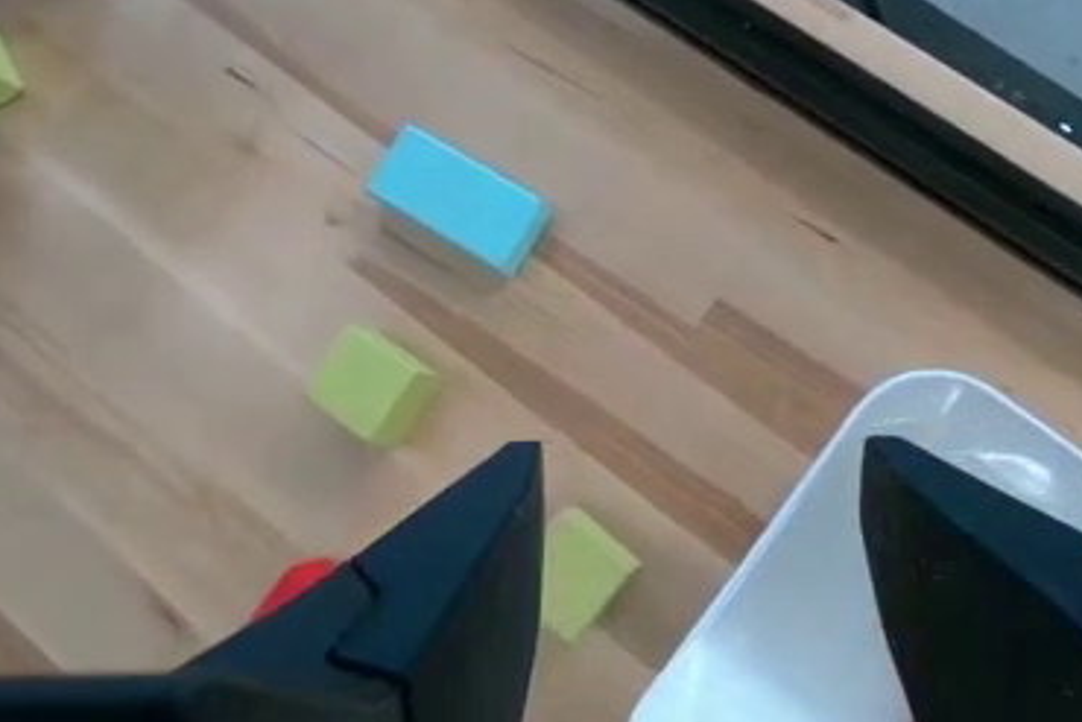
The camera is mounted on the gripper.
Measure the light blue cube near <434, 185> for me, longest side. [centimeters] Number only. 6.6
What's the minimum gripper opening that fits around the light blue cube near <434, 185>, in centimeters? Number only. 3.1
